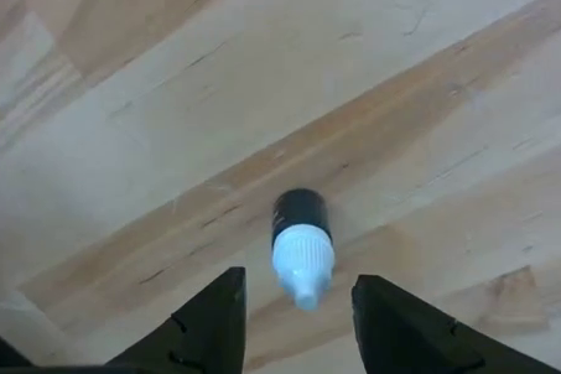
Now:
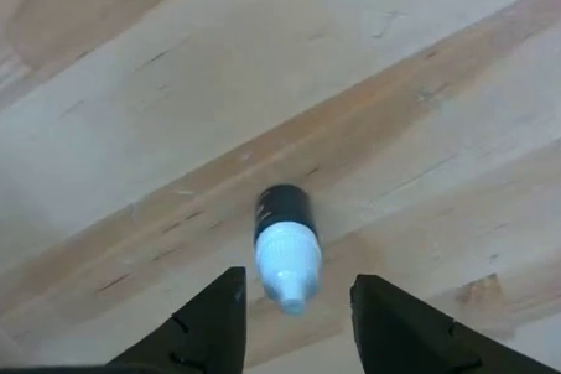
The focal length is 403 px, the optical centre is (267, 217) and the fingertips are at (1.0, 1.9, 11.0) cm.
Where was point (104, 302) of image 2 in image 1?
[145, 294]
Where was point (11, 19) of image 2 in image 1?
[67, 29]
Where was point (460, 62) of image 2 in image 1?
[491, 55]
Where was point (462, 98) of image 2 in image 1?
[494, 90]
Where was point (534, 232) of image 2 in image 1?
out of view
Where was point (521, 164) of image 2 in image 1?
[555, 154]
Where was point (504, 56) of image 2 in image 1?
[536, 48]
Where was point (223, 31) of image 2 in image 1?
[260, 33]
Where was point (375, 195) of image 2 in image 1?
[407, 188]
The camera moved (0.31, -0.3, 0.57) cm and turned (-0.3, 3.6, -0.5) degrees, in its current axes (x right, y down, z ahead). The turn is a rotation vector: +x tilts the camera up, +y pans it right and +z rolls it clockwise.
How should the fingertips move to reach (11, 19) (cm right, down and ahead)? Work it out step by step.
Same point in image 1: (67, 29)
Lens distortion: small
With the camera's turn undone = (67, 29) rotated by (0.3, -3.6, 0.5) degrees = (36, 18)
Shift in x = 36 - 11 = 25 px
Pixels from centre = 36 - 267 = -231 px
Depth = (focal length * move right - pixels from centre * move ahead) / shift = (403 * 0.31 - (-231) * 0.57) / 25 = (124.93 - (-131.67)) / 25 = 256.6 / 25 = 10.3 cm
Right of the camera = (x - centre x) * depth / focal length = (11 - 267) * 10.3 / 403 = -6.5 cm
Down from the camera = (y - centre y) * depth / focal length = (19 - 217) * 10.3 / 403 = -5.1 cm
From the fingertips = (right, down, depth) - fingertips = (-6.5, -5.1, 10.3) - (1.0, 1.9, 11.0) = (-7.5, -7.0, -0.7) cm
Between the fingers? no
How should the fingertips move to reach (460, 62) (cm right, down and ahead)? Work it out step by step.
Same point in image 1: (491, 55)
Lens distortion: small
With the camera's turn undone = (491, 55) rotated by (0.3, -3.6, 0.5) degrees = (461, 60)
Shift in y = 60 - 62 = -2 px, too small to triangulate
Depth ≈ 11.3 cm
Right of the camera = (x - centre x) * depth / focal length = (460 - 267) * 11.3 / 403 = 5.4 cm
Down from the camera = (y - centre y) * depth / focal length = (62 - 217) * 11.3 / 403 = -4.3 cm
From the fingertips = (right, down, depth) - fingertips = (5.4, -4.3, 11.3) - (1.0, 1.9, 11.0) = (4.4, -6.2, 0.3) cm
Between the fingers? no
